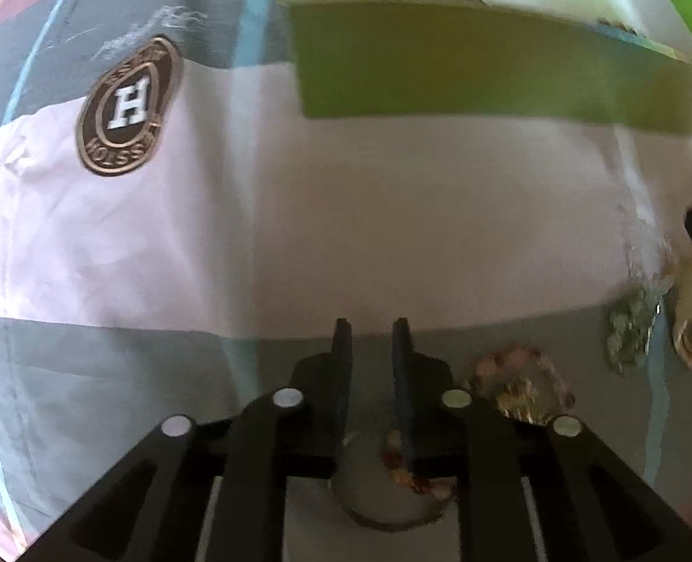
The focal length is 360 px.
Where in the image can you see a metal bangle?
(369, 511)

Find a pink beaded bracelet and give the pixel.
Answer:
(522,364)

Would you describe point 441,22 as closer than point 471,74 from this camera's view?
Yes

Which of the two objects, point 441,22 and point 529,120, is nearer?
point 441,22

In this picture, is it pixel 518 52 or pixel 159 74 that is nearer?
pixel 518 52

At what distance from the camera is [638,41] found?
3.15 inches

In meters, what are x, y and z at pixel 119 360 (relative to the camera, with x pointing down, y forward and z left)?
(0.040, 0.141, 0.104)

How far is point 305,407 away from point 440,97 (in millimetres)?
130

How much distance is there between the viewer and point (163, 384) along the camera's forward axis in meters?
0.141

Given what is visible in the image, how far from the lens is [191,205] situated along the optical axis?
14.5cm

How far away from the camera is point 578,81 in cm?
11.5

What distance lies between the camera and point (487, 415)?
70mm

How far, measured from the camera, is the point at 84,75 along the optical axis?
0.156m

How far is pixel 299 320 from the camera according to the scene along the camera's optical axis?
0.471ft

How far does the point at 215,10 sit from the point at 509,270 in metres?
0.212

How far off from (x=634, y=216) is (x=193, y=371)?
0.228 m

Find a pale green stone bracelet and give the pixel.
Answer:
(630,334)

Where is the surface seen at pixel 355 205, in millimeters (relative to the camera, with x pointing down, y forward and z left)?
(-31, 148, -4)

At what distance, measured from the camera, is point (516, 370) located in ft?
0.463

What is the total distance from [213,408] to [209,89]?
14.6 centimetres
